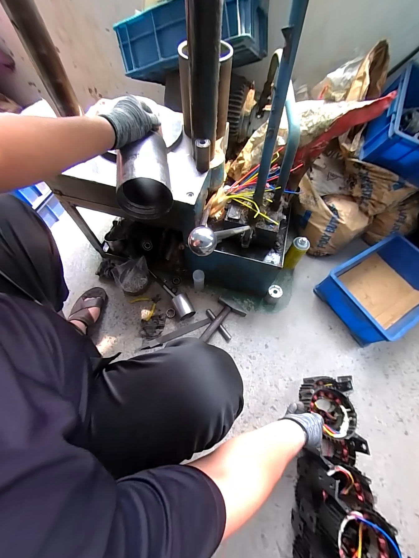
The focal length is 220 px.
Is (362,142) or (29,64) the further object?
(29,64)

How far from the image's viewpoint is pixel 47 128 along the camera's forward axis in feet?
1.15

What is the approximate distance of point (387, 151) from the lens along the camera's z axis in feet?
2.44

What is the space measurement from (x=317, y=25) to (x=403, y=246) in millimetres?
845

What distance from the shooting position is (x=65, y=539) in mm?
148

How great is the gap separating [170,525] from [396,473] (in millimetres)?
864

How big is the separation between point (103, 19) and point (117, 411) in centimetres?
136.5

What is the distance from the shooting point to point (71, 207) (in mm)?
706

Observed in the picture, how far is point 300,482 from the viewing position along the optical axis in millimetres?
658

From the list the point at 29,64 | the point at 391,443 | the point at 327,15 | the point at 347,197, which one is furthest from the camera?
the point at 29,64

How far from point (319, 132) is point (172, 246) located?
58.9cm

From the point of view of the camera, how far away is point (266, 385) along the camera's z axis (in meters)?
0.78

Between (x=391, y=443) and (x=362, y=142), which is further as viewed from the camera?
(x=362, y=142)

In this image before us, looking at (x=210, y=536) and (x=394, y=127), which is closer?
(x=210, y=536)

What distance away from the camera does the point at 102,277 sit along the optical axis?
0.92m

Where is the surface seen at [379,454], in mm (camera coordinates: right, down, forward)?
(550, 566, 705)

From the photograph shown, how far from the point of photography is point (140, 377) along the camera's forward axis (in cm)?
32.7

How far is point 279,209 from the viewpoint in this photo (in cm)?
67.1

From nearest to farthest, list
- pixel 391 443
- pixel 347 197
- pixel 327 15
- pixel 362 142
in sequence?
1. pixel 327 15
2. pixel 391 443
3. pixel 362 142
4. pixel 347 197

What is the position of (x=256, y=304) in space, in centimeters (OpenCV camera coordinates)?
(19.6, 10.5, 90.6)

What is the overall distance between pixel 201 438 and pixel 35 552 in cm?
18.1

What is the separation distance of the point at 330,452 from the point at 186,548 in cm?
65.9

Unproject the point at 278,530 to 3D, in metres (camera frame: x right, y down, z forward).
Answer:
(0.195, 0.713, 0.619)
